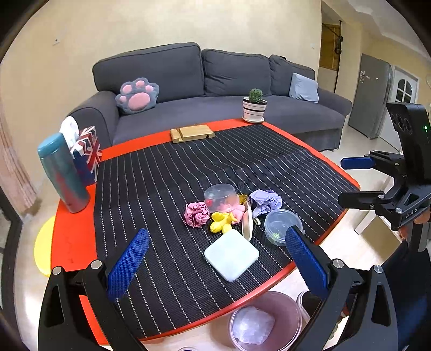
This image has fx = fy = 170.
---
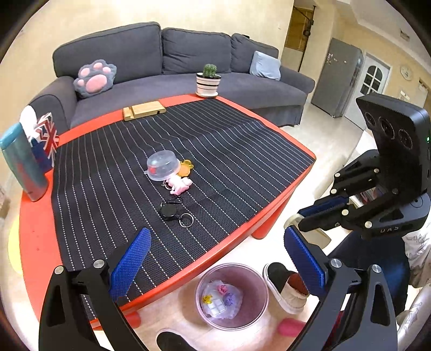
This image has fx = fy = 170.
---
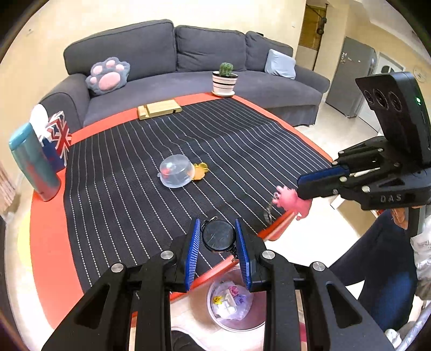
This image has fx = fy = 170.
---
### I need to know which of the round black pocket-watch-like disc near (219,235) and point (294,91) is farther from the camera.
Point (294,91)

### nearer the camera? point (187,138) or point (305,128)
Point (187,138)

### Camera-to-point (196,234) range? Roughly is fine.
Roughly 0.11 m

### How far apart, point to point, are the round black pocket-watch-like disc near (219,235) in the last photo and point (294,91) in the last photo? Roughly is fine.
Roughly 1.39 m

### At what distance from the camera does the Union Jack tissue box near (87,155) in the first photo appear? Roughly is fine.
Roughly 0.29 m

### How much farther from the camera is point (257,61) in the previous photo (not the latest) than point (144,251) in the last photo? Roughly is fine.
1.04 m

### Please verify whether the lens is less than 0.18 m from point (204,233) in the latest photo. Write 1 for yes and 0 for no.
1

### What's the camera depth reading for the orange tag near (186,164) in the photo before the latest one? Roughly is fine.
Roughly 0.29 m

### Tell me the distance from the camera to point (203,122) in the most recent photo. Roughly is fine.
Roughly 0.41 m

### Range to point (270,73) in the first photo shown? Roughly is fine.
Roughly 1.21 m

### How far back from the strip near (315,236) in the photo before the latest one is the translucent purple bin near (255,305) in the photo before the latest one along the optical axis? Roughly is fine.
Roughly 0.25 m

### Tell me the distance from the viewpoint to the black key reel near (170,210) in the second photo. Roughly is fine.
Roughly 0.22 m

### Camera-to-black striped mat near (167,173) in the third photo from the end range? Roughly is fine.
Roughly 0.35 m

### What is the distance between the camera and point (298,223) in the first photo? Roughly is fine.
Roughly 0.22 m

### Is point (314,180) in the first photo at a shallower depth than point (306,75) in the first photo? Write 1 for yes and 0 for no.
1

